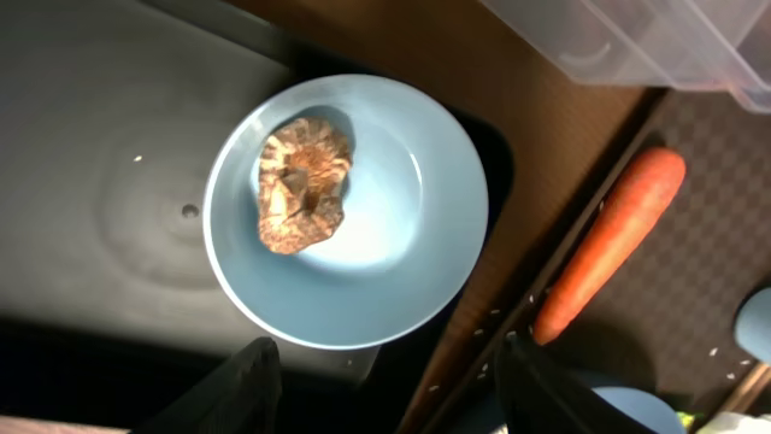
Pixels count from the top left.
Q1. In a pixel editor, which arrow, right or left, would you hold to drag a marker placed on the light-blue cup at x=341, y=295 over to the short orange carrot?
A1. right

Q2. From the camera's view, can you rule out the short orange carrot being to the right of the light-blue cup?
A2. no

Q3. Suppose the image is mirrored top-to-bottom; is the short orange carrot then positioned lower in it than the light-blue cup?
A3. yes

